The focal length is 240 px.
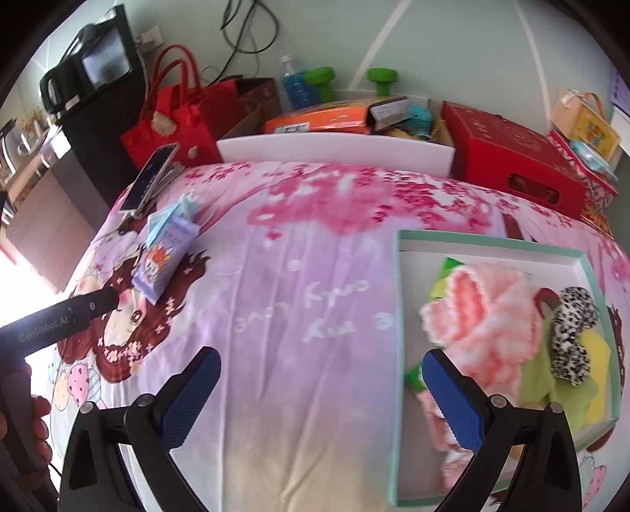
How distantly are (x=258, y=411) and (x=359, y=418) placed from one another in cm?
8.0

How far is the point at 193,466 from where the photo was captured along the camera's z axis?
0.464 ft

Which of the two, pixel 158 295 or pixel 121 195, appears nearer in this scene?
pixel 158 295

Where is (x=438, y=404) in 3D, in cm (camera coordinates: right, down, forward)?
(5.2, 5.5, 8.5)

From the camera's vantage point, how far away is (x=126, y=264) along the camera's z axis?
270mm

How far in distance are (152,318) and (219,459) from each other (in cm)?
16.9

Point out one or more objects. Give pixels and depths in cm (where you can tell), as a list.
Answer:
- box [398,315]
- white board [335,151]: 34.8 cm
- spotted scrunchie [571,335]

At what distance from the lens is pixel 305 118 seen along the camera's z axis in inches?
14.10

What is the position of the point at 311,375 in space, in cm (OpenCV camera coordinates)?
(-0.6, 7.8, 18.4)

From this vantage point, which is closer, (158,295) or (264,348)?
(264,348)

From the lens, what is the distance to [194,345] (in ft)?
0.672

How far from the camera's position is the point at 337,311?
0.214 metres

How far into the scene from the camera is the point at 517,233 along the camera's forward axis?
0.782ft

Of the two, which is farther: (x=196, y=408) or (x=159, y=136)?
(x=159, y=136)

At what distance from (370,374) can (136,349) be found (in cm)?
24.6

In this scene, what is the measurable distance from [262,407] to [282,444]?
36mm

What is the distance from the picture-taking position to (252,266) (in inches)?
9.79

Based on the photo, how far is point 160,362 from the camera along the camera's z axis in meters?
0.196
